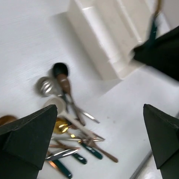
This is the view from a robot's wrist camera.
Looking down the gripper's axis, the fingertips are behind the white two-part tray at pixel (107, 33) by three hundred ninety-five millimetres.
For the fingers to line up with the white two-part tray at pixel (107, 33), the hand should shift seventeen millimetres right.
